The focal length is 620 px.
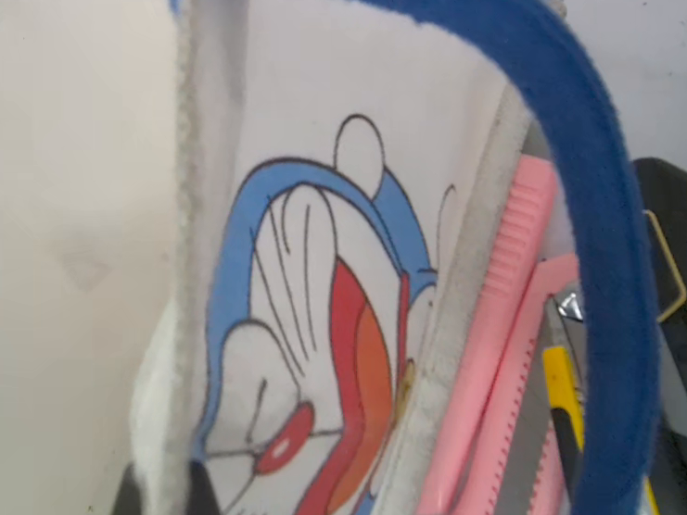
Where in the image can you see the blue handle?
(612, 291)

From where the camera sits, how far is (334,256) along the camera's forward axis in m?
0.158

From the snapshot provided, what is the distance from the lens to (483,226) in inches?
10.45

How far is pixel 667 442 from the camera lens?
24.6 cm

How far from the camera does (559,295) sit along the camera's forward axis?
0.271m

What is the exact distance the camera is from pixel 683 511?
0.242 m

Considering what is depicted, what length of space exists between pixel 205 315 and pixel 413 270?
13.0 cm

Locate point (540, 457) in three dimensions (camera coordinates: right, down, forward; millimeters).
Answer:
(64, 63, 265)

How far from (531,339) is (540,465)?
41mm

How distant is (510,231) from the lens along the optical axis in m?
0.275

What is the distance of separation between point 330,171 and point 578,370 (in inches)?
5.76

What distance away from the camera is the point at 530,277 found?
0.904ft

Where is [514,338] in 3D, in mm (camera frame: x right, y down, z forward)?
(60, 26, 274)

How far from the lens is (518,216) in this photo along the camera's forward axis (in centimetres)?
27.5
